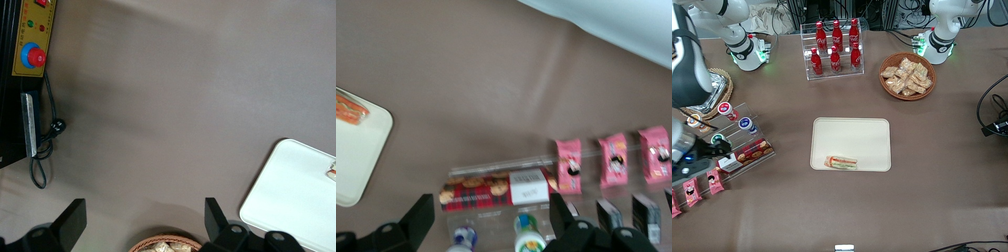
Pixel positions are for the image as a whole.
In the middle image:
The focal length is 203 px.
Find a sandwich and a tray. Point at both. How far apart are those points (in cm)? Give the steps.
Sandwich: at (349, 109), depth ≈ 48.5 cm
Tray: at (357, 157), depth ≈ 50.4 cm
Difference across the image ≈ 12.0 cm
Depth difference = 50.4 - 48.5 = 1.9 cm
Distance = √(difference across the image² + depth difference²) = √(12.0² + 1.9²) = 12.1 cm
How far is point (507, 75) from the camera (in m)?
0.502
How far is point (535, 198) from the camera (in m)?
0.410
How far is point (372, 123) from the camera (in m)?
0.499
